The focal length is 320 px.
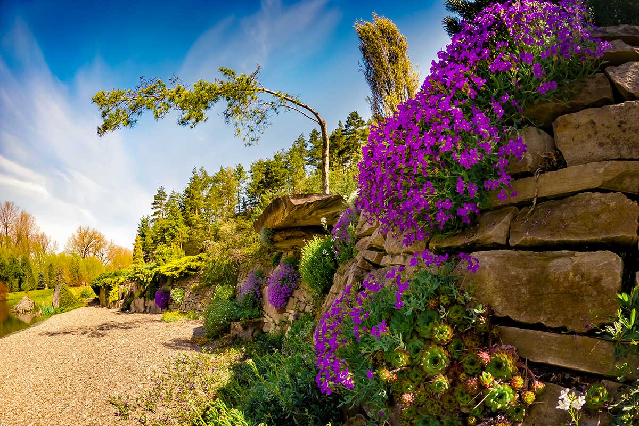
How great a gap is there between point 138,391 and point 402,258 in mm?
4547

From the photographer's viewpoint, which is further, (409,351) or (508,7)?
(508,7)

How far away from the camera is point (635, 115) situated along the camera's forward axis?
6.88 ft

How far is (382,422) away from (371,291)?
2.87ft

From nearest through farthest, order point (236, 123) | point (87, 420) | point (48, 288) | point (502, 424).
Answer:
point (502, 424) < point (87, 420) < point (236, 123) < point (48, 288)

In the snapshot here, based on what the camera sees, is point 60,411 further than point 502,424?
Yes

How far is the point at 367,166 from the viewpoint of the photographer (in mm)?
2881

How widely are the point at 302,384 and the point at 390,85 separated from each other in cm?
1106

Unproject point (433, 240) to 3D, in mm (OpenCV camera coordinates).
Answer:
(929, 223, 2633)

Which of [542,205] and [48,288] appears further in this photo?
[48,288]

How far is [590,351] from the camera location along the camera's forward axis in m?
1.78

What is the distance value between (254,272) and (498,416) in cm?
778

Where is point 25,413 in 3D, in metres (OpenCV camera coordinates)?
(-4.32, 2.95, 4.77)

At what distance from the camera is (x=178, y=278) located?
1426 cm

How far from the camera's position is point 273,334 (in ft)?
21.7

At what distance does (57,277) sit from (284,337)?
104 feet

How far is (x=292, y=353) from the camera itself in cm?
439

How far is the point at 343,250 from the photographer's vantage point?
4.44 metres

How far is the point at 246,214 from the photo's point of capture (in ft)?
76.9

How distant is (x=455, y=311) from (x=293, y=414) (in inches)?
60.5

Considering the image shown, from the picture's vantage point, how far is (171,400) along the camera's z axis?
4.38m

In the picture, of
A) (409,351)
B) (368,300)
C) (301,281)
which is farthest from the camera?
(301,281)

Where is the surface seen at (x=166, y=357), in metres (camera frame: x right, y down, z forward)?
(-3.01, 2.84, 6.38)
